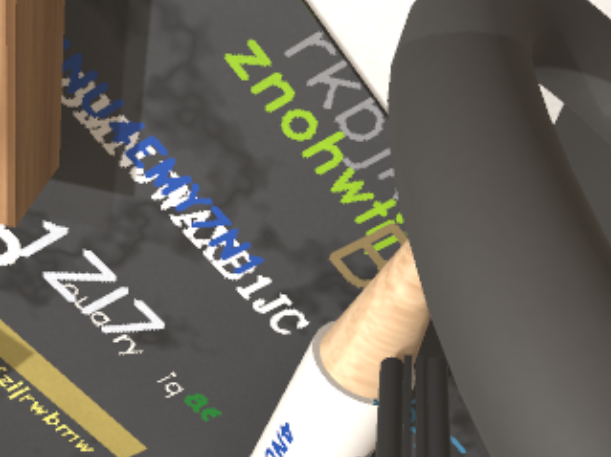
[request] Please tell me whether the spot at x=138, y=44 or the spot at x=33, y=381 is farther from the camera. Use a full sentence.
[reply] In terms of distance to the camera, between the spot at x=138, y=44 and the spot at x=33, y=381 the larger belongs to the spot at x=33, y=381.
[request] Between the marker at pixel x=330, y=410 and the spot at x=89, y=320, how far is it in m? Reply in plain English.
[reply] Straight-line distance, the spot at x=89, y=320 to the marker at pixel x=330, y=410: 0.046 m.
[request] Checking: how far is the spot at x=202, y=251 from the spot at x=96, y=44 in m? Use a full sentence.
[reply] The spot at x=202, y=251 and the spot at x=96, y=44 sit about 0.037 m from each other.
[request] How much distance separates the camera from the marker at pixel x=330, y=410 in m? Use a full sentence.
[reply] In camera coordinates, the marker at pixel x=330, y=410 has a depth of 0.137 m.
[request] What's the depth to the spot at x=89, y=320 in m? Use a full sentence.
[reply] The scene depth at the spot at x=89, y=320 is 0.155 m.
[request] Camera distance of the spot at x=96, y=44 in m? Use a full sentence.
[reply] The scene depth at the spot at x=96, y=44 is 0.125 m.
